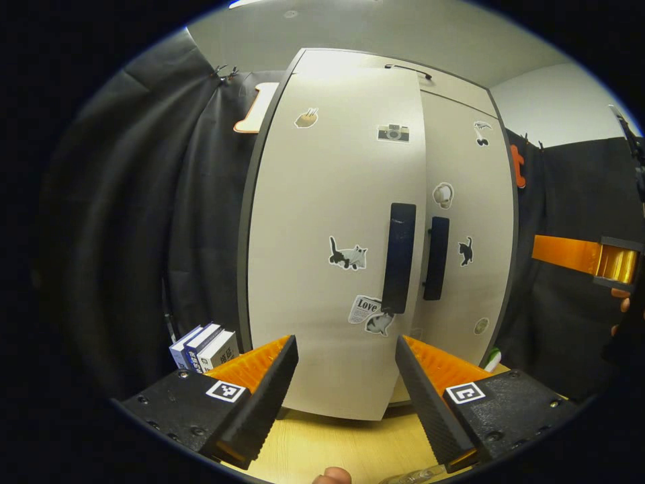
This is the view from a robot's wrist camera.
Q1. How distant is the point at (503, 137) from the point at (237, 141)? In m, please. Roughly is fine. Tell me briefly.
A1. Best guess: 0.81 metres.

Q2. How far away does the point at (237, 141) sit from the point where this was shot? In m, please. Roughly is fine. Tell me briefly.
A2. Its depth is about 0.66 metres.

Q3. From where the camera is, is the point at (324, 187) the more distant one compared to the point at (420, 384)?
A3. Yes

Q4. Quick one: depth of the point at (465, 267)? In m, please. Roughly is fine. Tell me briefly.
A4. Somewhere near 0.30 metres.

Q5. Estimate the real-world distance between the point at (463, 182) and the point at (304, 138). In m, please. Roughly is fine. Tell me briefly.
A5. Around 0.28 metres, point to point.

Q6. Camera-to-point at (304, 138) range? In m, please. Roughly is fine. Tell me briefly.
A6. Its depth is about 0.30 metres.

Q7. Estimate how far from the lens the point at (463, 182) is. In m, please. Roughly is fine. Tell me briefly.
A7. That's 0.30 metres.

